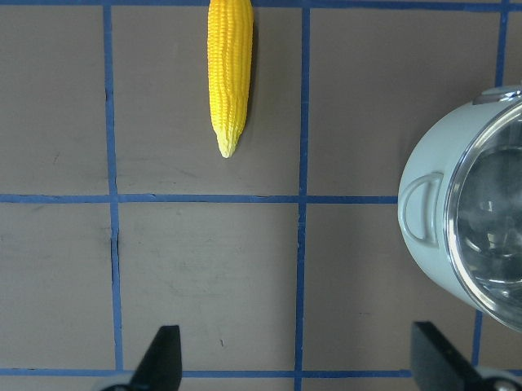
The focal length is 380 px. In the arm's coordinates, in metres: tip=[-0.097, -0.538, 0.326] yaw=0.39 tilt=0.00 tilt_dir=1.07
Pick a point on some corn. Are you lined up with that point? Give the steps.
Corn: pixel (231, 16)
Where the gripper would land: (272, 215)
Gap right in the picture ≈ -0.045 m
Gap up in the picture ≈ 0.228 m
Picture right, in the arm's axes = (cos(yaw), sin(yaw)) = (cos(0.39), sin(0.39)) = (0.925, 0.380)
Picture up, in the arm's axes = (-sin(yaw), cos(yaw)) = (-0.380, 0.925)
Move = gap right × picture right + gap up × picture up = -0.045 × (0.925, 0.380) + 0.228 × (-0.380, 0.925) = (-0.128, 0.194) m
New position = tip + move = (-0.097, -0.538) + (-0.128, 0.194) = (-0.225, -0.344) m
Length of the move = √((-0.128)² + 0.194²) = 0.232 m
Lined up (within 0.02 m)? 0.232 ≥ 0.02, so no
